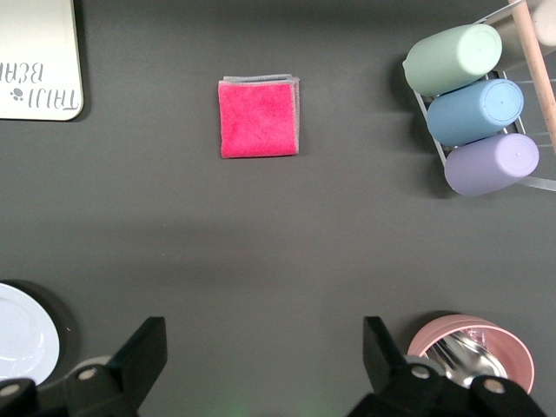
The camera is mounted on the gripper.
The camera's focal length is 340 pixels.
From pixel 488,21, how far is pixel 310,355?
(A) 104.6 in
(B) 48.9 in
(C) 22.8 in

C

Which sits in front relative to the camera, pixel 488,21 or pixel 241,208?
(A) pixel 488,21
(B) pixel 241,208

A

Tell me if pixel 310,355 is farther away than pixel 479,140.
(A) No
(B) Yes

B

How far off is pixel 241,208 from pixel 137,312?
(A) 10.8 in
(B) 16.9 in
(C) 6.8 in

A

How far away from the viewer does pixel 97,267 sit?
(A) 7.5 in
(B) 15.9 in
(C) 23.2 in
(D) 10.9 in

C

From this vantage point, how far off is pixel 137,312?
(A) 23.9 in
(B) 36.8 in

A

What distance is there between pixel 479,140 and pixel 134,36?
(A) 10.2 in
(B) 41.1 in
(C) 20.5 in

C

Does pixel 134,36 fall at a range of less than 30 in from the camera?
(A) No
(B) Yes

B

